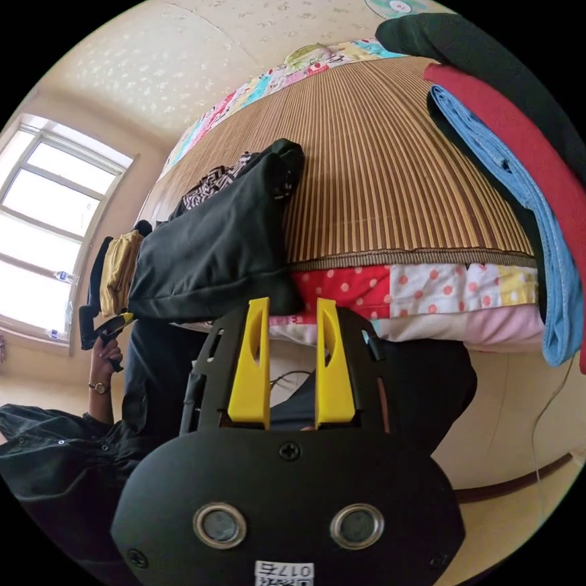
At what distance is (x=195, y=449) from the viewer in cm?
3.8

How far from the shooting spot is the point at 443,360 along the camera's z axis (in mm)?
145

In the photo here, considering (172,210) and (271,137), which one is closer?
(271,137)

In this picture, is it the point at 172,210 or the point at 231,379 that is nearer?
the point at 231,379

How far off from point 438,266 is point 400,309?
0.056 meters

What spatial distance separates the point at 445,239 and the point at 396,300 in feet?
0.265

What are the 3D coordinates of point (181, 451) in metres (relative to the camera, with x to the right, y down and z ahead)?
(-0.033, 0.046, 0.037)

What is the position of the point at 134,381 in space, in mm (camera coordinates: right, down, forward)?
(-463, 247, 390)

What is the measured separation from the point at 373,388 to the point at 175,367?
574 millimetres

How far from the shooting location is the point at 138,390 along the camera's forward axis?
0.358 meters

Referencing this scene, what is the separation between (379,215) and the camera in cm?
18.5

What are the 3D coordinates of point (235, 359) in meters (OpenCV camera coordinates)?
(-0.025, 0.028, 0.075)

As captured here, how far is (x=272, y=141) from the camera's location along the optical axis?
35.7 cm

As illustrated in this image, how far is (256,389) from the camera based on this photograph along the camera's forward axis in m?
0.064

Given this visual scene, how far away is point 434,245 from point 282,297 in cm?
16.7

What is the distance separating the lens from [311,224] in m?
0.226

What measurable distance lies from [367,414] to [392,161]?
0.279m

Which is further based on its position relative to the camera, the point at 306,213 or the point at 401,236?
the point at 306,213

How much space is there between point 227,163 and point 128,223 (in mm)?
1581

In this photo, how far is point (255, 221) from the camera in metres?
0.210

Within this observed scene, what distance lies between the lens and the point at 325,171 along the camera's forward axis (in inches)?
9.60

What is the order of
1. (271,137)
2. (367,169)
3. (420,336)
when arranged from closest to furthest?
(420,336) < (367,169) < (271,137)

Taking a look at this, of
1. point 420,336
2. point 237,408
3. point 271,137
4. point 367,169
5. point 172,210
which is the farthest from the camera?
point 172,210
